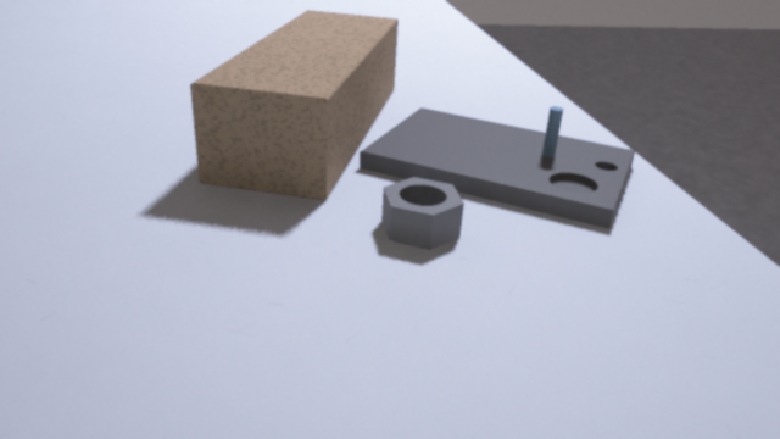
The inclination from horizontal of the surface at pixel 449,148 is 0 degrees.
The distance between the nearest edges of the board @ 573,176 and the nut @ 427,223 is 0.028 metres.
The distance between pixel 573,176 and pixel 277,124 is 0.151 metres.
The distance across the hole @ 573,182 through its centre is 0.024 metres.
